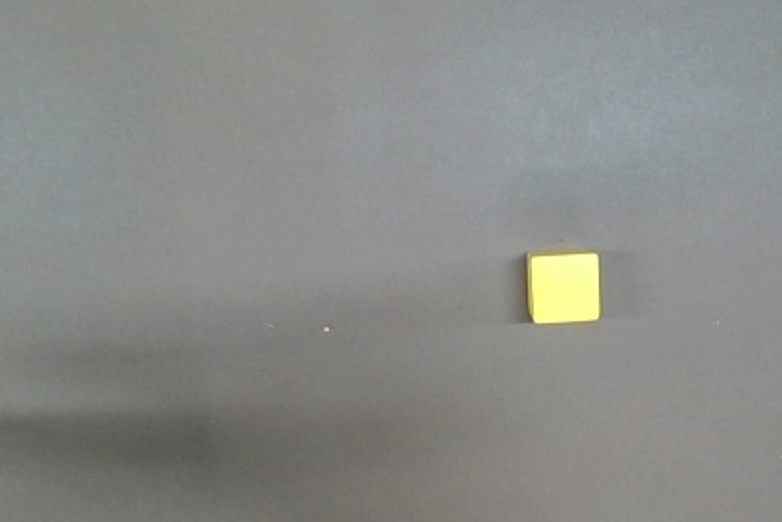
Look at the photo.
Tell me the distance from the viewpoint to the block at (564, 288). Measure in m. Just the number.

0.559

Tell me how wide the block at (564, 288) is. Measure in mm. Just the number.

55

